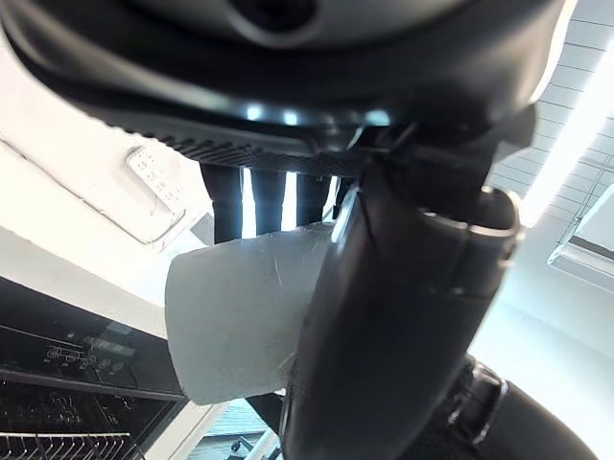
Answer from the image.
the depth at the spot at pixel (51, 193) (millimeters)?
683

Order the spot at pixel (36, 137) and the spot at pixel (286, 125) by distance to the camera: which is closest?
spot at pixel (286, 125)

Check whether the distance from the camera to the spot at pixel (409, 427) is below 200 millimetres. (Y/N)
Y

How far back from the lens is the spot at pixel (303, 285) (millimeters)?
92

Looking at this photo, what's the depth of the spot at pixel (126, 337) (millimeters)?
405

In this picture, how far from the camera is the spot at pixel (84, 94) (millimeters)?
48

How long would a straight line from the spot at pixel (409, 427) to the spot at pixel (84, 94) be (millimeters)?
89

